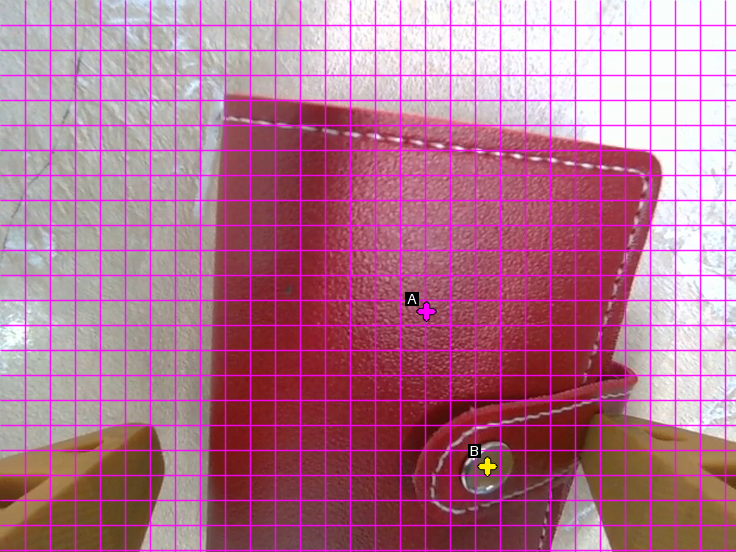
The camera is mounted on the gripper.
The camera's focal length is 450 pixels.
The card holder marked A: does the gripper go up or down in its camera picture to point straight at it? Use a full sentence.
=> In the wrist camera frame, the gripper points at the card holder marked A by going up.
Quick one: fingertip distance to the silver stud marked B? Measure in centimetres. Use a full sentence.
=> The straight-line distance between the gripper tips and the silver stud marked B is 3 cm.
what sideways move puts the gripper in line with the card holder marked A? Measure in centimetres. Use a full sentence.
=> The lateral move that lines the hand up with the card holder marked A is 1 cm right.
